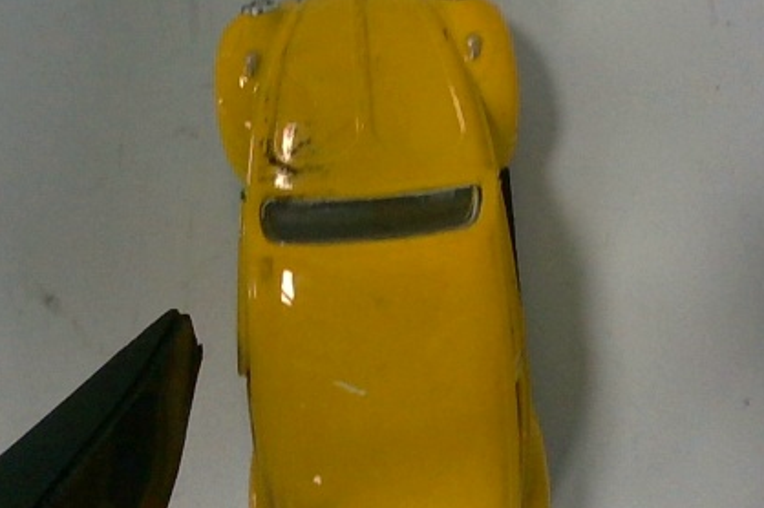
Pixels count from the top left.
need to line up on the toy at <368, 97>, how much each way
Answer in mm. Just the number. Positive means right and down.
[-12, -26]
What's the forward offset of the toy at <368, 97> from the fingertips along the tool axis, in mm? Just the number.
16
